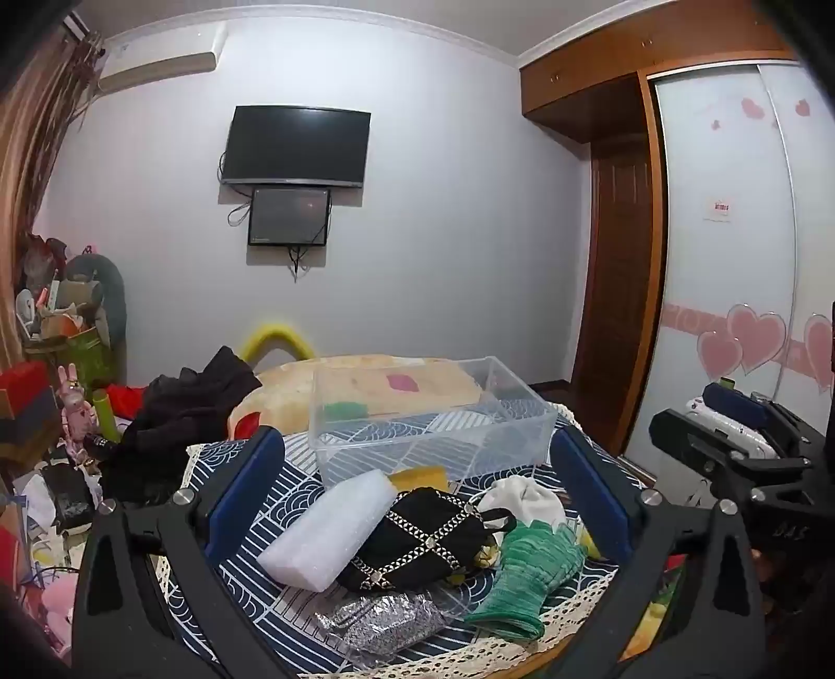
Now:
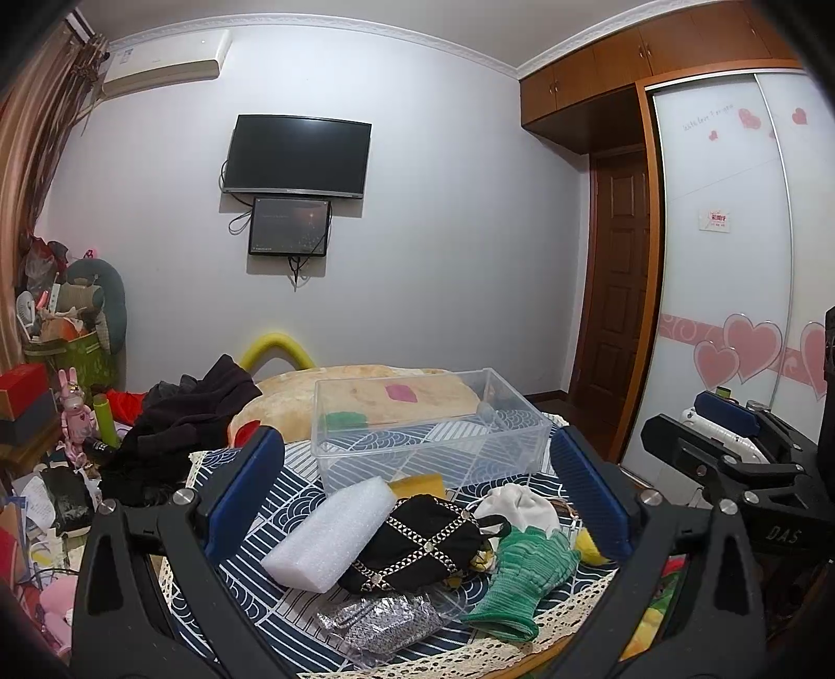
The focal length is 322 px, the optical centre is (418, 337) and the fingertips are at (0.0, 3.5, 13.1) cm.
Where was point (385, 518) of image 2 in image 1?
[385, 513]
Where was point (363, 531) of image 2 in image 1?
[362, 526]
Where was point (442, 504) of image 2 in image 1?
[445, 497]
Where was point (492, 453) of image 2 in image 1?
[496, 443]
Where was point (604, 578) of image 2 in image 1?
[610, 574]
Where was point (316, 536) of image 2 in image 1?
[314, 532]
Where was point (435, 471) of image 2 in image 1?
[437, 463]
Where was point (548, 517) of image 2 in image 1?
[554, 511]
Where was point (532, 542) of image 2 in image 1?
[537, 537]
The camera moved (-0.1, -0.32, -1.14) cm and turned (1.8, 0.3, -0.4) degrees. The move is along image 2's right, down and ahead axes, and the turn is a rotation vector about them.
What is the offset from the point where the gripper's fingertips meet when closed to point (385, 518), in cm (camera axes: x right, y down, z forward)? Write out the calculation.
Same point in image 1: (385, 513)
Lens distortion: too large to triangulate
Depth: about 22.9 cm
Right of the camera: about -2.6 cm
Down from the camera: about 14.6 cm
Offset = (right, down, depth) - fingertips = (-2.6, 14.6, 22.9) - (0.0, 3.5, 13.1) = (-2.6, 11.1, 9.8) cm
Would the fingertips close on that exact spot? no
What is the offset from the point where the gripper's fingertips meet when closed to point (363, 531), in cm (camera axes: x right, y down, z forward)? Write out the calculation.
Same point in image 1: (362, 526)
Lens distortion: too large to triangulate
Depth: about 20.7 cm
Right of the camera: about -4.1 cm
Down from the camera: about 14.5 cm
Offset = (right, down, depth) - fingertips = (-4.1, 14.5, 20.7) - (0.0, 3.5, 13.1) = (-4.1, 11.0, 7.6) cm
Would the fingertips close on that exact spot? no
